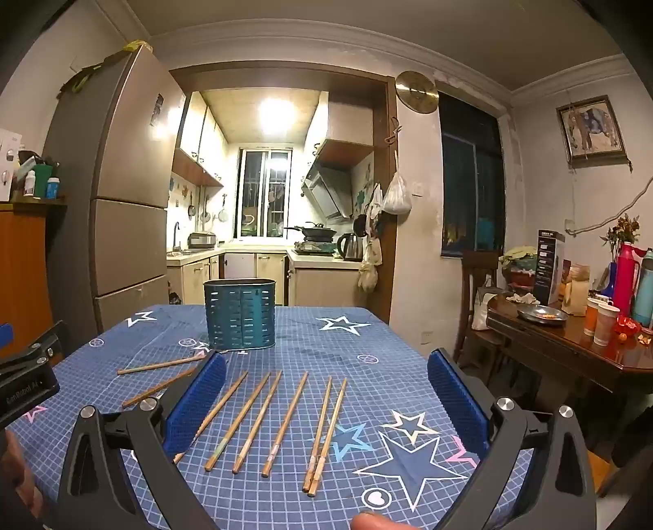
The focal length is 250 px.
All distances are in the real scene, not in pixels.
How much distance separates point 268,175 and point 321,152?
1.812 m

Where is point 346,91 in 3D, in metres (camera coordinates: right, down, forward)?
(0.152, -1.386, 1.488)

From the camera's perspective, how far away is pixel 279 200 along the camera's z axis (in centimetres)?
353.5

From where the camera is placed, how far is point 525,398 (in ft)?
3.098

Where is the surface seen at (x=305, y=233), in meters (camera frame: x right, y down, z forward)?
(-0.192, -0.416, 2.344)

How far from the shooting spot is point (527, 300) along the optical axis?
808 mm

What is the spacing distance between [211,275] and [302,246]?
95.9cm

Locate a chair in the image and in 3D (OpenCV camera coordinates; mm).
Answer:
(468, 301), at (1022, 169, 1594)

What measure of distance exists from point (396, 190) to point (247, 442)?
144.0cm

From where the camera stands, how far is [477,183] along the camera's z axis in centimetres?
166.1

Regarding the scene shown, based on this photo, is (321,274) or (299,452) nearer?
(299,452)

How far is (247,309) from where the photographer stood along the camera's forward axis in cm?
48.8

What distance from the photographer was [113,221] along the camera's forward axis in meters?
0.672

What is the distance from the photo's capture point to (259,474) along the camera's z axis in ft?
0.631

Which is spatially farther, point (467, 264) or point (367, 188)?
point (367, 188)

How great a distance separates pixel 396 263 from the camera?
149.4cm

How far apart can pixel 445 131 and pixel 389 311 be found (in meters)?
1.422

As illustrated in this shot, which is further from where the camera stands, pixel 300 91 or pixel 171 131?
pixel 300 91

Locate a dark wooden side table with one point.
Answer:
(580,347)
